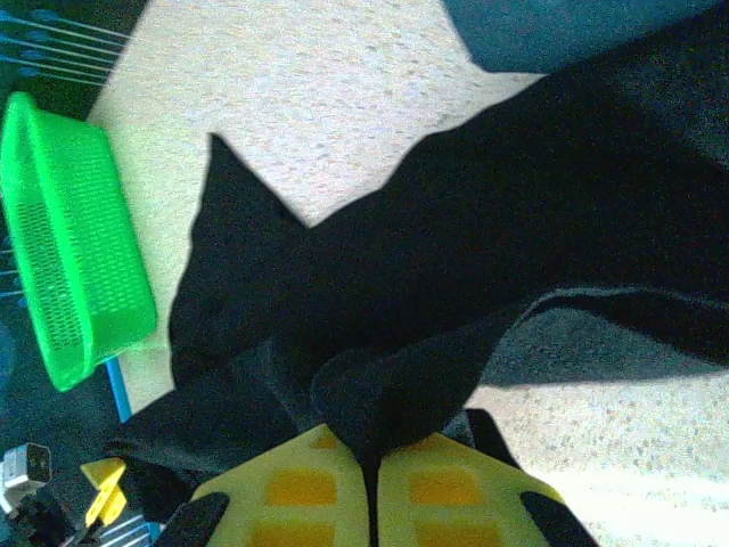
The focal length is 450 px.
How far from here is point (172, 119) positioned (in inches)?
19.10

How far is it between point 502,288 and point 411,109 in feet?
0.41

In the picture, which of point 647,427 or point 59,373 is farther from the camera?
point 59,373

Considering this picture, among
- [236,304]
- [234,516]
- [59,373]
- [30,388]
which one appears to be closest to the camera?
[234,516]

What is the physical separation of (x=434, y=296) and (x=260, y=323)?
182 mm

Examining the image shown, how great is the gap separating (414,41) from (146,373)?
610 millimetres

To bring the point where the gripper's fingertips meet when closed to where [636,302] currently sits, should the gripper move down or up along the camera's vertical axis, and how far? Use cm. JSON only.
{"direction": "up", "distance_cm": 2.4}

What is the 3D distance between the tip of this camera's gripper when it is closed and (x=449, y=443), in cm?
2.1

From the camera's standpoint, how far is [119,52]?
545 millimetres

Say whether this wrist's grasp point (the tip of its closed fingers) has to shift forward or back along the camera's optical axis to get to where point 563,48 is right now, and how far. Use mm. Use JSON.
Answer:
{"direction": "forward", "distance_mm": 66}

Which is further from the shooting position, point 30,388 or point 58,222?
point 30,388

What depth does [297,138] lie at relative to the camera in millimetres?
350

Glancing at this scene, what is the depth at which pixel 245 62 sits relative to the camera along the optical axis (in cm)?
38.1

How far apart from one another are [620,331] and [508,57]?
13.0 cm

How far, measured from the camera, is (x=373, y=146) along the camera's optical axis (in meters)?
0.30

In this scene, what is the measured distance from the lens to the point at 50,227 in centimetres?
71.8

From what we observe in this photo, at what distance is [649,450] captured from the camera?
212 mm

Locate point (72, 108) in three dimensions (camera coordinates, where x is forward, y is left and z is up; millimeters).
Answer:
(635, 423, 244)

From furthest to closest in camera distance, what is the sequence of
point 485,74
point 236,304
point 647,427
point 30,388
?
point 30,388, point 236,304, point 485,74, point 647,427

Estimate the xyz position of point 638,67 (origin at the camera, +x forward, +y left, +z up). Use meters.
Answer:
(0.171, -0.106, 0.082)

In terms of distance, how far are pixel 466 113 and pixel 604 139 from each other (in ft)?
0.27

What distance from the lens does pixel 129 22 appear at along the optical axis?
502mm

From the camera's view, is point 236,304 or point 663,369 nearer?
point 663,369

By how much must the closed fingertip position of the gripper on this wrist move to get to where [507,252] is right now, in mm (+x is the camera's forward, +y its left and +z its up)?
(135, -71, 48)

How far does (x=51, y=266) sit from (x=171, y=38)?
45.1 centimetres

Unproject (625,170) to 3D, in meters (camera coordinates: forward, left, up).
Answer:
(0.190, -0.112, 0.046)

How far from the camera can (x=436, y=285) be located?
259 mm
